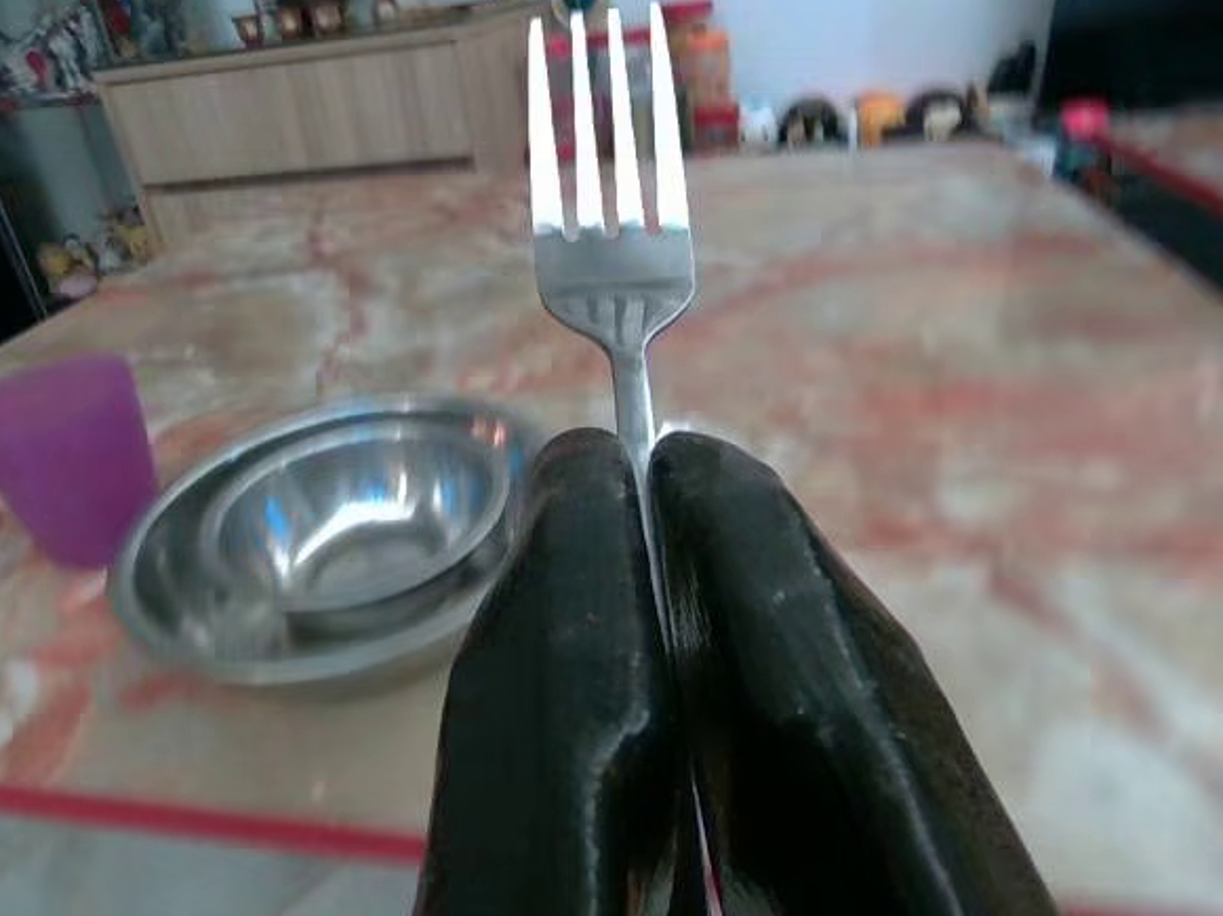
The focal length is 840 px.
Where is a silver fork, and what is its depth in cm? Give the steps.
Location: (619, 285)
Edges: (535, 255), (690, 238)
Apparent size = sqrt((690 - 535)^2 + (255 - 238)^2) = 156 px
Physical size ≈ 2.4 cm
Depth = focal length * physical size / apparent size = 840 * 2.4 / 156 = 12.9 cm
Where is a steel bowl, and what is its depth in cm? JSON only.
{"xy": [352, 527], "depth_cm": 36.9}
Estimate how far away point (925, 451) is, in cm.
42.3
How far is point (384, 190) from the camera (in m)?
1.019
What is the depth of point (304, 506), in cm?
36.4
